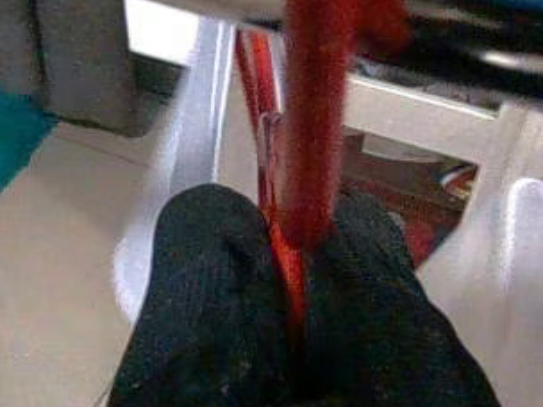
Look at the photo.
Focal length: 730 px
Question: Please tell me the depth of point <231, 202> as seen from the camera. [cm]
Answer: roughly 8.4 centimeters

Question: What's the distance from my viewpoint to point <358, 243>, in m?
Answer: roughly 0.074 meters

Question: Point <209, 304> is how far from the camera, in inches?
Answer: roughly 2.6 inches

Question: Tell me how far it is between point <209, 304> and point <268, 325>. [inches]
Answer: roughly 0.2 inches

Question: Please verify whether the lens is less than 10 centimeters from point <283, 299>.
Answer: yes

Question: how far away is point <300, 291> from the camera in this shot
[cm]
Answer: roughly 7.3 centimeters

